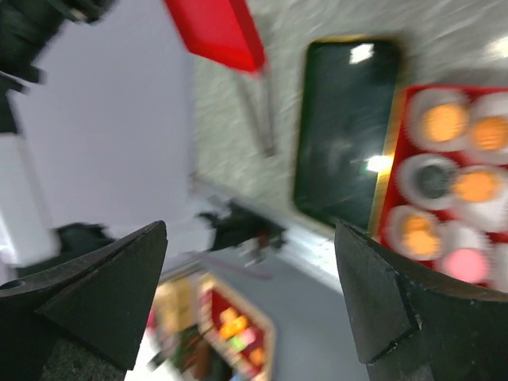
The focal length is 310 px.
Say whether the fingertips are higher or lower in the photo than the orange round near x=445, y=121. In the photo, the fingertips appear lower than the orange round near x=445, y=121.
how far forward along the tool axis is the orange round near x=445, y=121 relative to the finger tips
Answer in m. Roughly 0.236m.
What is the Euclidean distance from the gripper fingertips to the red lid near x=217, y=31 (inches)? About 7.4in.
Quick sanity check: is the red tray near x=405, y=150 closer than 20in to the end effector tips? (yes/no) yes
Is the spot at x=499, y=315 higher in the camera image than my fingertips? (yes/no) No.
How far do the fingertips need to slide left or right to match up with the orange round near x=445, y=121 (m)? Approximately 0.237m right.
